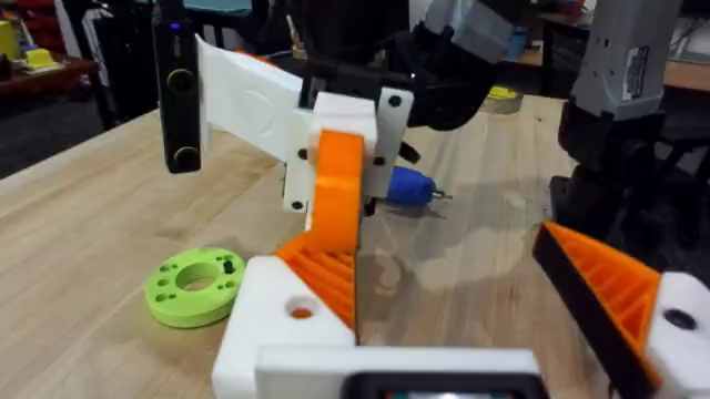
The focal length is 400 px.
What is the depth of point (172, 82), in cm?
28.9
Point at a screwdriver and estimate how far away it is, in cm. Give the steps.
Position in the image: (413, 192)
Endpoints: (417, 206), (424, 175)
Size in pixels = √((424 - 417)² + (206 - 175)²) = 32 px
True size ≈ 3.7 cm
Distance = focal length × true size / size in pixels = 400 × 3.7 / 32 = 46.2 cm
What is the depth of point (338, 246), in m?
0.16
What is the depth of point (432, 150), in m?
0.65
